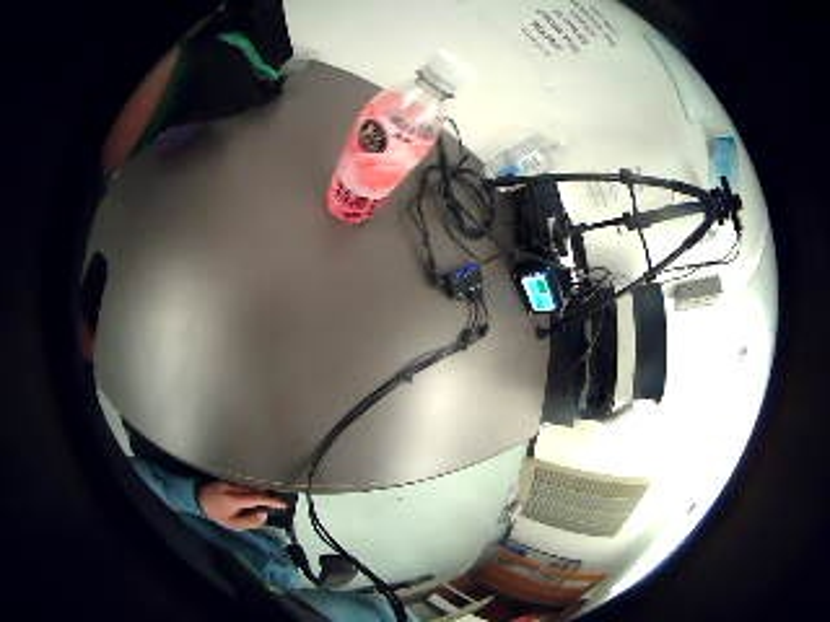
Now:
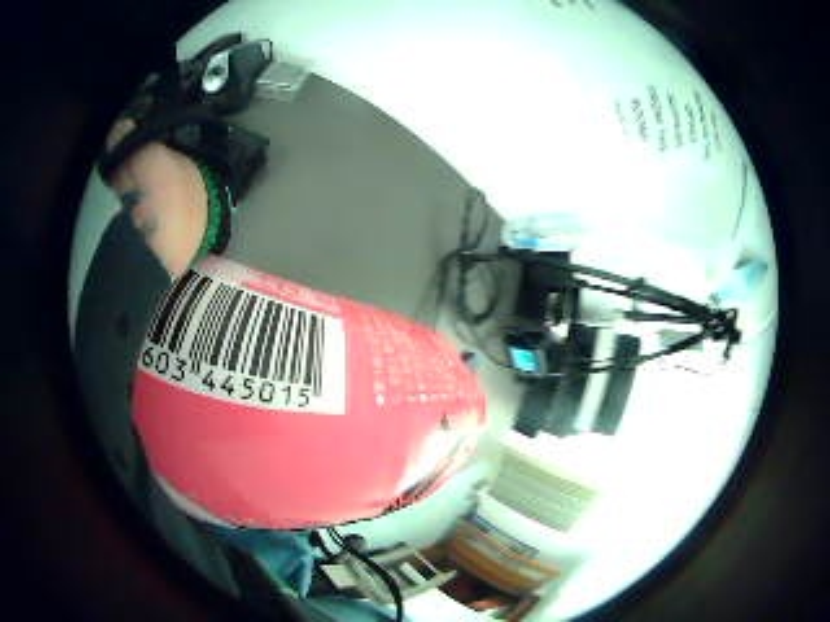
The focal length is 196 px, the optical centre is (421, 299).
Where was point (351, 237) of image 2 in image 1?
[336, 138]
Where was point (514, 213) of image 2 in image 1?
[489, 153]
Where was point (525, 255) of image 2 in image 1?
[510, 180]
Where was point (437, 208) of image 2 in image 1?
hidden
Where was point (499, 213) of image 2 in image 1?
[477, 157]
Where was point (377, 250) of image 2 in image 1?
hidden
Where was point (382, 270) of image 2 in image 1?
hidden
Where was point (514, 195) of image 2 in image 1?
[484, 133]
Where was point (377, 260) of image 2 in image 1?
hidden
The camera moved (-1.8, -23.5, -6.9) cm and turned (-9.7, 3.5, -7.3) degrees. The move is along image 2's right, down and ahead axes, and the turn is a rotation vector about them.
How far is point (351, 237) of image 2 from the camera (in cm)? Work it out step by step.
In image 1: (336, 138)
Lens distortion: too large to triangulate
Estimated depth ≈ 25.9 cm
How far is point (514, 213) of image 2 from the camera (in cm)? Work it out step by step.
In image 1: (489, 153)
Lens distortion: too large to triangulate
Estimated depth ≈ 46.5 cm
